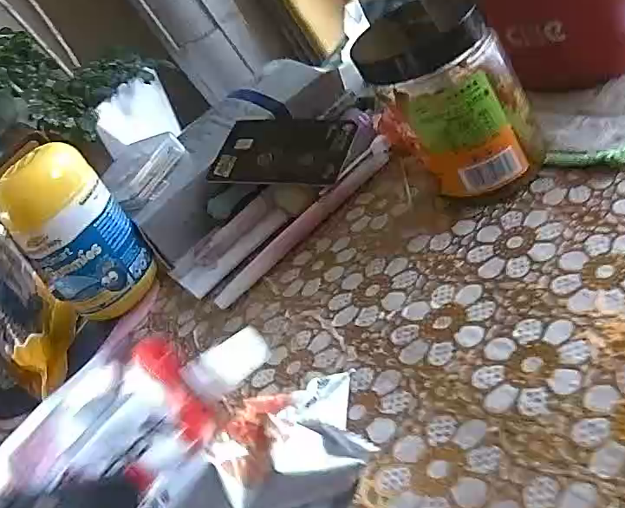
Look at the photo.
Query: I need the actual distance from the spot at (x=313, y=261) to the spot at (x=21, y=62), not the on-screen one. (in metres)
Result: about 1.39 meters
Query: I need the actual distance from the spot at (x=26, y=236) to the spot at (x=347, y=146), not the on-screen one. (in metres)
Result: about 0.18 meters
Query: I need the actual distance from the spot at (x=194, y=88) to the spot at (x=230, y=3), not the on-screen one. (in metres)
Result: about 0.27 meters
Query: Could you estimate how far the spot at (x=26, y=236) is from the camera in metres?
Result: about 0.34 meters
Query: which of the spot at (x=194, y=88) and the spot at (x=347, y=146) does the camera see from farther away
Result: the spot at (x=194, y=88)
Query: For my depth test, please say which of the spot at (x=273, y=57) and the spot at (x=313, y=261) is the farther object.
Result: the spot at (x=273, y=57)
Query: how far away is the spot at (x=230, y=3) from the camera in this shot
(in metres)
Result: about 1.41 meters
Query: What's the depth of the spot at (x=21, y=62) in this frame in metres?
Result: about 1.42 meters
